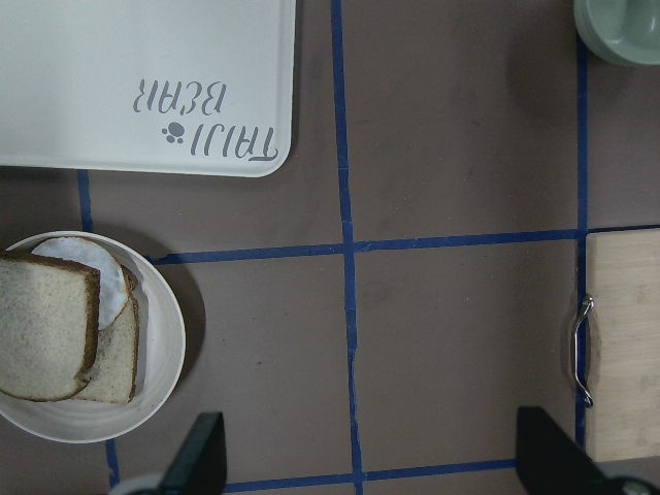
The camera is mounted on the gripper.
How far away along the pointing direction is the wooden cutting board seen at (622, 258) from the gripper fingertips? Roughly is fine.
12 inches.

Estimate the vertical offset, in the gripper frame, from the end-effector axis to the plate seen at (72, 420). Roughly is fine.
6 inches down.

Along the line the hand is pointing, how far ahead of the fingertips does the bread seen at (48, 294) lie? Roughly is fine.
10 inches.

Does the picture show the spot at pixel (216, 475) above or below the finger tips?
Below.

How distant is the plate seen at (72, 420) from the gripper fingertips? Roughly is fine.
16 inches.

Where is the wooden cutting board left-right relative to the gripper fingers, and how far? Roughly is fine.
11 inches right.

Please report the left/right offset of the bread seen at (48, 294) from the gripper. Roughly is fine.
10 inches left.

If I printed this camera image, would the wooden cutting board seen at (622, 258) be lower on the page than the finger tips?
No.

